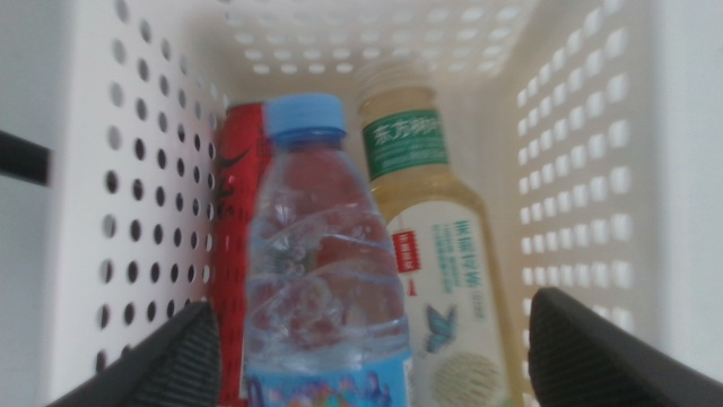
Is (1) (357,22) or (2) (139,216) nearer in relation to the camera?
(2) (139,216)

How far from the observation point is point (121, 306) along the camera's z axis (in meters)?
0.180

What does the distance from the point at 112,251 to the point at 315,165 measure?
78 millimetres

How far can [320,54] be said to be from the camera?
26.3cm

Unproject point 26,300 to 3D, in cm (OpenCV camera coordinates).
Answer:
(-19.7, 5.7, 30.2)

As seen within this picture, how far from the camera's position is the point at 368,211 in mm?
196

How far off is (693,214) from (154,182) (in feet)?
0.889

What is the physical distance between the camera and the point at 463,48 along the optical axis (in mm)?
257

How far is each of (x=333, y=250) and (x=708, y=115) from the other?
0.237 meters

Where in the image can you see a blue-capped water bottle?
(322, 282)

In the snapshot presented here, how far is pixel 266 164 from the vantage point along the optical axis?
24.9 cm

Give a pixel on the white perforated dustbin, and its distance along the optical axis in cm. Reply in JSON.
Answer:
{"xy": [566, 170], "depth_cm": 22.6}

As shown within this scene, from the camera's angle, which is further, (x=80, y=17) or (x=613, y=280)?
(x=613, y=280)

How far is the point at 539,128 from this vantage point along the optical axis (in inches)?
9.93

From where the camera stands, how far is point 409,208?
22.6 centimetres

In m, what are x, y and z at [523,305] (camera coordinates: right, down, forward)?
(0.085, 0.054, 0.269)

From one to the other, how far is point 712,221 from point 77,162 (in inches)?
11.83

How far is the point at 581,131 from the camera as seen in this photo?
8.34 inches

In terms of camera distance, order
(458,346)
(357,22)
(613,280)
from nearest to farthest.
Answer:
(613,280) → (458,346) → (357,22)
